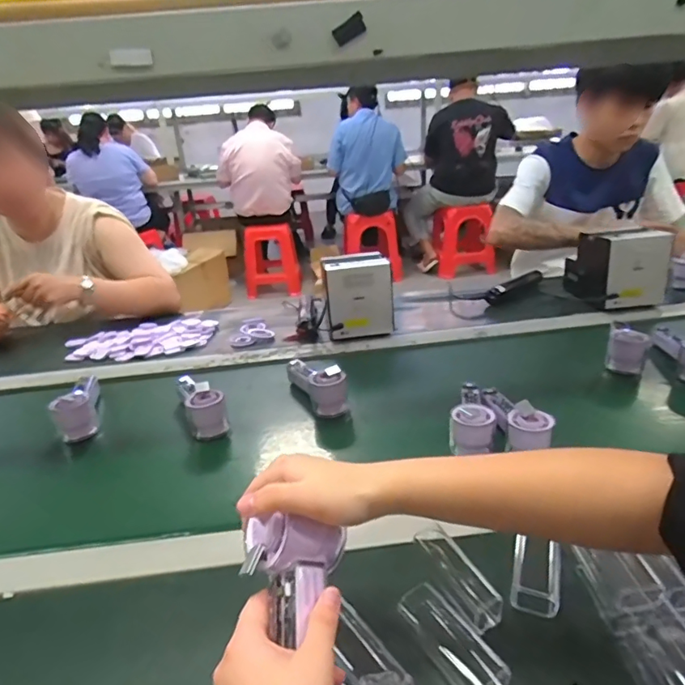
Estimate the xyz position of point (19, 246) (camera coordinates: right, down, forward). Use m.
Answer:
(-0.779, -0.231, 1.203)

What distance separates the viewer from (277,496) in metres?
0.341

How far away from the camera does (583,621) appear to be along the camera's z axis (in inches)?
17.78

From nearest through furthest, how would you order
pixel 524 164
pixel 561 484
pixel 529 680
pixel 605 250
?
pixel 561 484 < pixel 529 680 < pixel 605 250 < pixel 524 164

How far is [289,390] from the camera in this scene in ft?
2.794

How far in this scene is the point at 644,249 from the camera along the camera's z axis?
0.993 m

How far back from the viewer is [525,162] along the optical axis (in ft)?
4.418

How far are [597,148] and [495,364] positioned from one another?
790mm

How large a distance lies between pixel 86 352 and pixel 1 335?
244mm

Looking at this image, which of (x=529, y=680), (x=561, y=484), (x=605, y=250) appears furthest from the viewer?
(x=605, y=250)

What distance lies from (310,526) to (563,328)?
31.95 inches

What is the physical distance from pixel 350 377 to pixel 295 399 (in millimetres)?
101

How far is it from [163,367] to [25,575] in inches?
17.51

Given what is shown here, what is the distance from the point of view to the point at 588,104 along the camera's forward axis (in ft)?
3.956

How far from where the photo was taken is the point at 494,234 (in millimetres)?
1291

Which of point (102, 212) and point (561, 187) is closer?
point (102, 212)

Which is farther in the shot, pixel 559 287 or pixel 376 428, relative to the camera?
pixel 559 287

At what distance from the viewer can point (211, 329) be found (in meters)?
1.101

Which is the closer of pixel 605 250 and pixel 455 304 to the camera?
pixel 605 250

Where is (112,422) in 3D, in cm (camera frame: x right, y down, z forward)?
(-37.5, 13.0, 81.5)

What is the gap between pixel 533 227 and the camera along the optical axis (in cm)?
125.3

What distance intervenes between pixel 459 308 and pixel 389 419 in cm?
43.3

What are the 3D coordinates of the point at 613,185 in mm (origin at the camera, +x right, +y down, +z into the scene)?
(758, -441, 1398)
